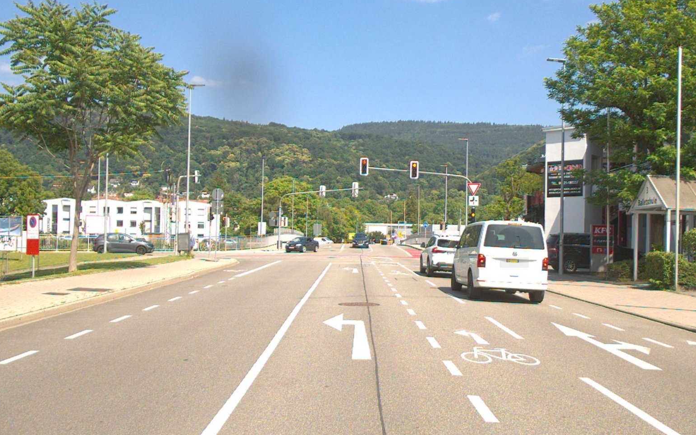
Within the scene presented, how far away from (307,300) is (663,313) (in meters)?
7.86

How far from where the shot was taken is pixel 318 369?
26.9 feet

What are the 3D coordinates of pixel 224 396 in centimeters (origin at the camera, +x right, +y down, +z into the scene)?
(-117, 161, 691)

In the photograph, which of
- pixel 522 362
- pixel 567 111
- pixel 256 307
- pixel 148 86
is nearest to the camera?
pixel 522 362

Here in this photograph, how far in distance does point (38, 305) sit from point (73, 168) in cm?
1231

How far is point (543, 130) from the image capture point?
4294 cm

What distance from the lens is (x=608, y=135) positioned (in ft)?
85.8

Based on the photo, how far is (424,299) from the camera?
17.1m

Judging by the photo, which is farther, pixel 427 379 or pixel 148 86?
pixel 148 86

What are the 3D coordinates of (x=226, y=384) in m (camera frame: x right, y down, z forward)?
(-1.23, 1.62, 7.43)

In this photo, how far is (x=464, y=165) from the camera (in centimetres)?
4522

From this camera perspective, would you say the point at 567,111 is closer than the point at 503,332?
No

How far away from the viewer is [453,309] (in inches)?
589

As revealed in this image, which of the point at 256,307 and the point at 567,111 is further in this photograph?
the point at 567,111

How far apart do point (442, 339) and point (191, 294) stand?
9.05 m

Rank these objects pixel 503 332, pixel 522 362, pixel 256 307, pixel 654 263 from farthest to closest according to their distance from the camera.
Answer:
pixel 654 263
pixel 256 307
pixel 503 332
pixel 522 362

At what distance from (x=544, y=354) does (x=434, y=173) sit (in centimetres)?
3644

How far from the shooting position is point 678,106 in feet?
79.5

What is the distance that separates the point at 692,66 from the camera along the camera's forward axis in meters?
25.9

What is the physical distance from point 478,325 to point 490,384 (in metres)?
4.99

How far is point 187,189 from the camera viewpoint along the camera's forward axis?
40.2 metres

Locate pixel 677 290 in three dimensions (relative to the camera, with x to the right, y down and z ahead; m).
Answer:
(9.50, 2.01, 20.62)

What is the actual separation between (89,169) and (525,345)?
750 inches
